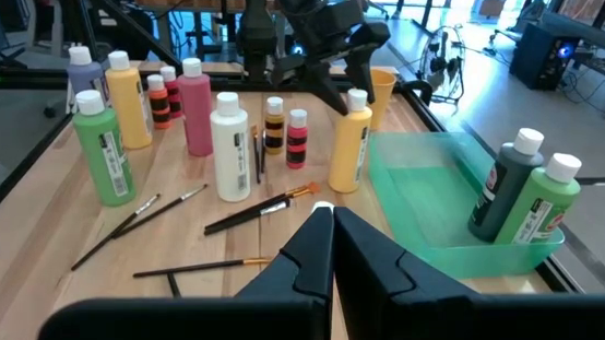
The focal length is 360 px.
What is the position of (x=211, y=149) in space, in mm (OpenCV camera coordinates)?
(-160, -37, 618)

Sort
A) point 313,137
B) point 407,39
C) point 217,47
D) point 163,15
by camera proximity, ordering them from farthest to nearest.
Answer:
point 407,39
point 217,47
point 163,15
point 313,137

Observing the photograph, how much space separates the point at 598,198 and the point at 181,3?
7.911 ft

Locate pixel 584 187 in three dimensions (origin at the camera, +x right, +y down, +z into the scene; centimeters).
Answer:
(162.5, 10.1, 200.7)

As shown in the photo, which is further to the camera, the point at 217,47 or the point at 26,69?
the point at 217,47

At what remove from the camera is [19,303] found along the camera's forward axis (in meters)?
0.378

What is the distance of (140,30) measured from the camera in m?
0.733

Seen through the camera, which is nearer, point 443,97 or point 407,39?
point 443,97

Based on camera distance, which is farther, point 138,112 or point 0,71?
point 0,71

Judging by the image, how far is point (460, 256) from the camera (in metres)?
0.408

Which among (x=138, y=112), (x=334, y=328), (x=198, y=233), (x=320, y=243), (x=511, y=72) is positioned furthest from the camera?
(x=511, y=72)

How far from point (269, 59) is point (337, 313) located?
618 millimetres

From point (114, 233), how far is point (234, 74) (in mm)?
522

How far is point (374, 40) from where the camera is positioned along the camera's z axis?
19.44 inches

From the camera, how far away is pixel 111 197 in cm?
49.3

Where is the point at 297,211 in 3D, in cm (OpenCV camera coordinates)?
(-0.7, 6.1, 52.2)

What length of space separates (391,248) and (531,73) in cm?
372.7

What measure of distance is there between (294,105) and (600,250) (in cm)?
171.1

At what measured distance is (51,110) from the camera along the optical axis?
7.467ft

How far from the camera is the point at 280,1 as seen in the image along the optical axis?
0.484 metres

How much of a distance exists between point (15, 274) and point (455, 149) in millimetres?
653

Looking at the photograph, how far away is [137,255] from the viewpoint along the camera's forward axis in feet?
1.439

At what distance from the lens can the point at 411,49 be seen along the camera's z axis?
3.657 meters
